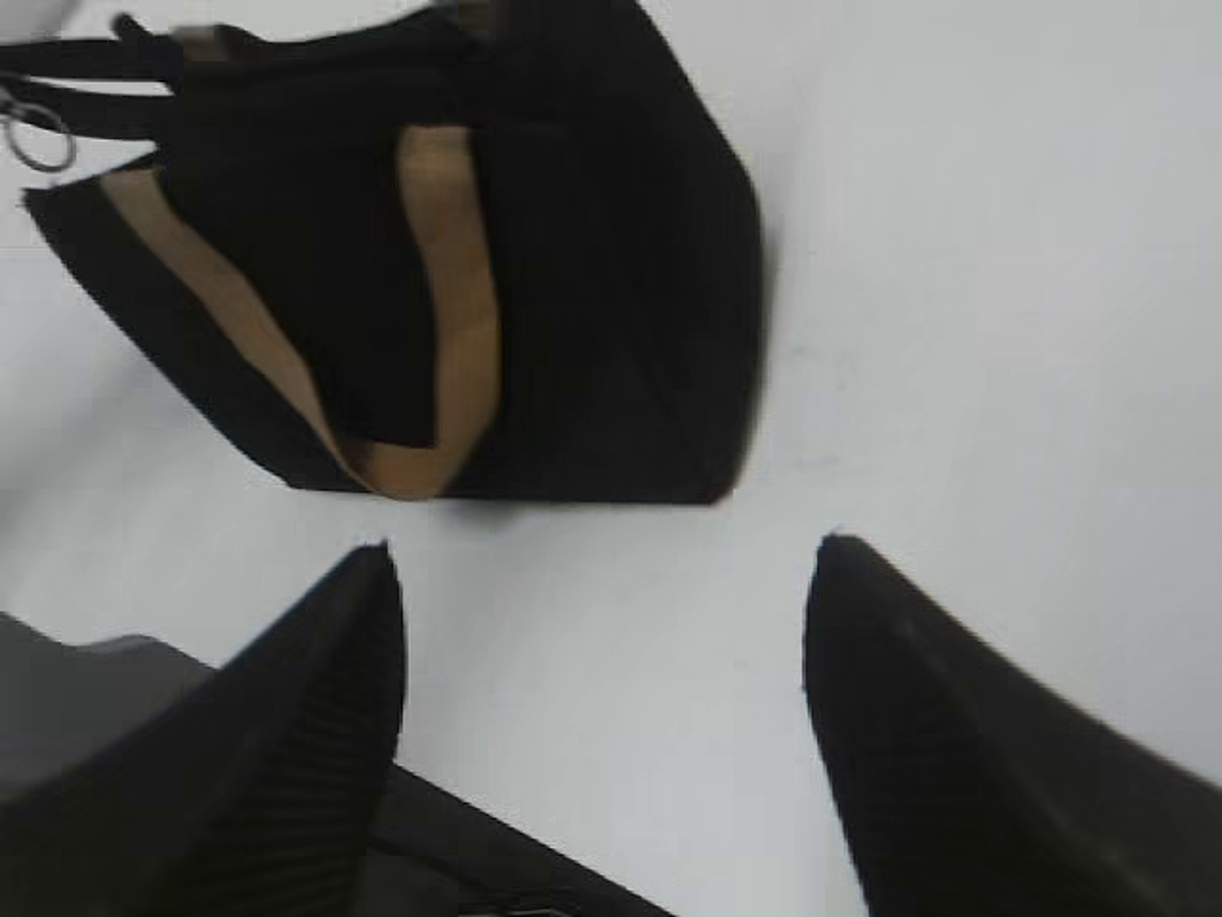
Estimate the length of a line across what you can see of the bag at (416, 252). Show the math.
Real size ≈ 29.1 cm
Endpoints: (58, 252), (758, 252)
Apparent size = 758 - 58 = 700 px
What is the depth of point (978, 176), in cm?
43.6
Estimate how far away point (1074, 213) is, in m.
0.41
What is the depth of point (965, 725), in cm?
7.8
